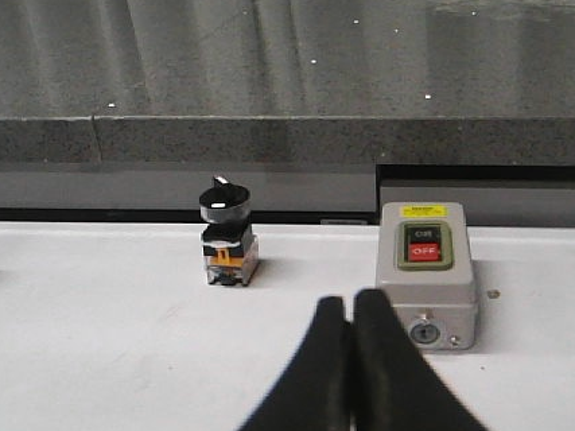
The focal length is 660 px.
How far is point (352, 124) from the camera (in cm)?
49.7
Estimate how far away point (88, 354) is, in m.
0.406
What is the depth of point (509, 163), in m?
0.495
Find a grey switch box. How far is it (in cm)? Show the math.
Pixel: (426, 278)
Edges: (377, 276), (473, 276)
Apparent size = 473 − 377 = 96 px
Physical size ≈ 5.5 cm
Distance = focal length × physical size / apparent size = 660 × 5.5 / 96 = 37.8 cm
